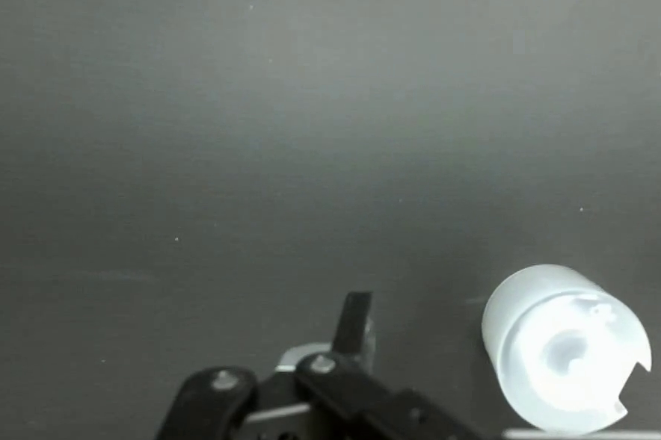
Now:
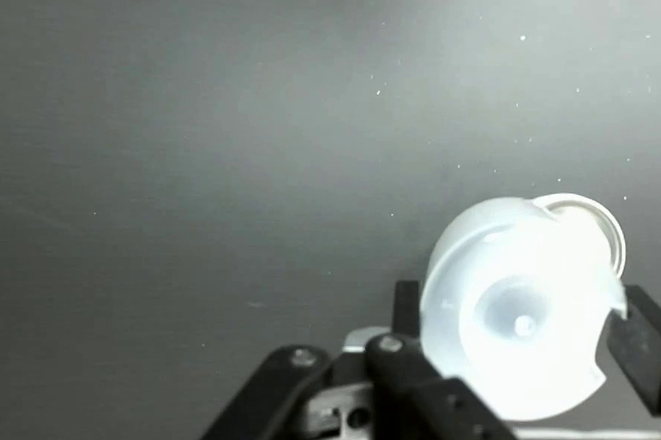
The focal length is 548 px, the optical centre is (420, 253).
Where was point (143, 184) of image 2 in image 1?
[237, 164]
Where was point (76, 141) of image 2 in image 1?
[106, 128]
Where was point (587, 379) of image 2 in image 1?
moved
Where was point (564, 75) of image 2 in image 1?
out of view
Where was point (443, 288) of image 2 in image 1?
moved
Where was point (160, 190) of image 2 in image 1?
[265, 163]
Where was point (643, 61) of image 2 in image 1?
out of view
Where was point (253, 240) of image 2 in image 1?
[441, 195]
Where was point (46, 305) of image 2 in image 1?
[162, 401]
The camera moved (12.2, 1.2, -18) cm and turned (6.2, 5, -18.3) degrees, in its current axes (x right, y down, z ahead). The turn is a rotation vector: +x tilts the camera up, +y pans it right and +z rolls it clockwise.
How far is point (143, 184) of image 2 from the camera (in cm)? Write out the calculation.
Match in image 1: (237, 164)
Lens distortion: small
Without the rotation = (237, 164) rotated by (-6.2, -5, 18.3) degrees = (215, 160)
Disparity in x = 215 - 143 = 72 px
Pixels from centre = 215 - 420 = -205 px
Depth = (focal length × move right - pixels from centre × move ahead) / disparity = (548 × 12.2 - (-205) × (-18)) / 72 = (6685.6 - 3690) / 72 = 2995.6 / 72 = 41.6 cm
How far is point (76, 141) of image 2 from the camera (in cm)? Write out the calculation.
Match in image 1: (106, 128)
Lens distortion: small
Without the rotation = (106, 128) rotated by (-6.2, -5, 18.3) degrees = (98, 82)
Disparity in y = 82 - 141 = -59 px
Pixels from centre = 82 - 253 = -171 px
Depth = (focal length × move down - pixels from centre × move ahead) / disparity = (548 × 1.2 - (-171) × (-18)) / (-59) = (657.6 - 3078) / (-59) = -2420.4 / (-59) = 41.0 cm
